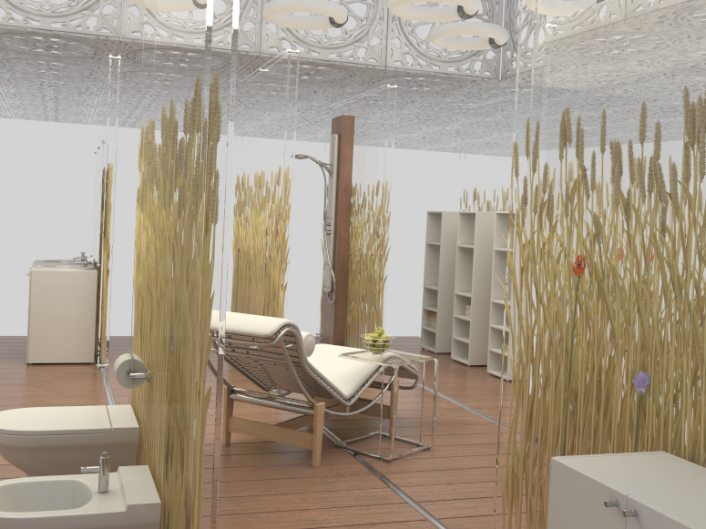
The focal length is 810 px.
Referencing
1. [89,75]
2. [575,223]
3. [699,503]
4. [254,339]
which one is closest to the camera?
[699,503]

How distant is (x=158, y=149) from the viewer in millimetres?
3027

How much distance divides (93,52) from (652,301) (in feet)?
20.9

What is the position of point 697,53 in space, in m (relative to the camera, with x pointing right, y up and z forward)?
(0.92, 0.56, 2.19)

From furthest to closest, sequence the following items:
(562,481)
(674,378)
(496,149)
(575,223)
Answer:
(496,149)
(575,223)
(674,378)
(562,481)

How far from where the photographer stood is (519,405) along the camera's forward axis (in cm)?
296

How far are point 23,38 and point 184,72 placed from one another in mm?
5305

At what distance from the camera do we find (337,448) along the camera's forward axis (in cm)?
472

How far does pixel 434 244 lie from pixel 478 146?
114 cm

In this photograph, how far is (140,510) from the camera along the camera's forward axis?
2.58m

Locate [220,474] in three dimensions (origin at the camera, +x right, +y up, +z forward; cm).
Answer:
(-67, -107, 412)

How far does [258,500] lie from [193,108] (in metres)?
2.16

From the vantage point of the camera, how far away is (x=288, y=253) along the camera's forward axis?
19.8 ft

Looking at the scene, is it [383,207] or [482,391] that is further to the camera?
[383,207]

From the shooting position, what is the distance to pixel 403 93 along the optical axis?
9062mm

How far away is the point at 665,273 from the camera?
228 centimetres

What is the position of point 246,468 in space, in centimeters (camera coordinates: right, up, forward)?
(-56, -107, 425)

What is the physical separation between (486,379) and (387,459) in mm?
2844

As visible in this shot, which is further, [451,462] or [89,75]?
[89,75]

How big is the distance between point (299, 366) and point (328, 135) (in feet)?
16.8

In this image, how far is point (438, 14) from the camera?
259 inches

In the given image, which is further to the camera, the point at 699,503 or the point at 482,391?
the point at 482,391

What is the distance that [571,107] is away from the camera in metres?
2.70
